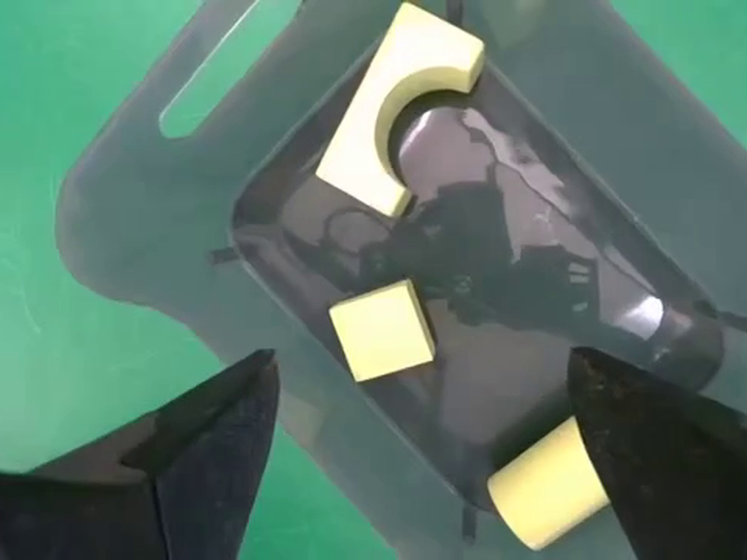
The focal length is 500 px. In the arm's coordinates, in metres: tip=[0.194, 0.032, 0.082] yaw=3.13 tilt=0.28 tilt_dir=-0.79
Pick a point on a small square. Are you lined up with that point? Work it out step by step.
Small square: at (378, 319)
Going straight down, the gripper lands at: (445, 296)
Error right in the picture ≈ -0.023 m
Error up in the picture ≈ -0.006 m
Picture right, in the arm's axes = (cos(yaw), sin(yaw)) = (cos(3.13), sin(3.13)) = (-1.000, 0.012)
Picture up, in the arm's axes = (-sin(yaw), cos(yaw)) = (-0.012, -1.000)
Move = error right × picture right + error up × picture up = -0.023 × (-1.000, 0.012) + (-0.006) × (-0.012, -1.000) = (0.023, 0.006) m
Goal = tip + move = (0.194, 0.032) + (0.023, 0.006) = (0.217, 0.038) m
Length of the move = √(0.023² + 0.006²) = 0.024 m
Lined up (within 0.02 m)? 0.024 ≥ 0.02, so no
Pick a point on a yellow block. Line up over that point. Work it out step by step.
Yellow block: at (548, 495)
Going straight down, the gripper lands at: (445, 296)
Error right in the picture ≈ 0.038 m
Error up in the picture ≈ -0.062 m
Picture right, in the arm's axes = (cos(yaw), sin(yaw)) = (cos(3.13), sin(3.13)) = (-1.000, 0.012)
Picture up, in the arm's axes = (-sin(yaw), cos(yaw)) = (-0.012, -1.000)
Move = error right × picture right + error up × picture up = 0.038 × (-1.000, 0.012) + (-0.062) × (-0.012, -1.000) = (-0.037, 0.062) m
Goal = tip + move = (0.194, 0.032) + (-0.037, 0.062) = (0.157, 0.094) m
Length of the move = √((-0.037)² + 0.062²) = 0.072 m
Lined up already (within 0.02 m)? 0.072 ≥ 0.02, so no
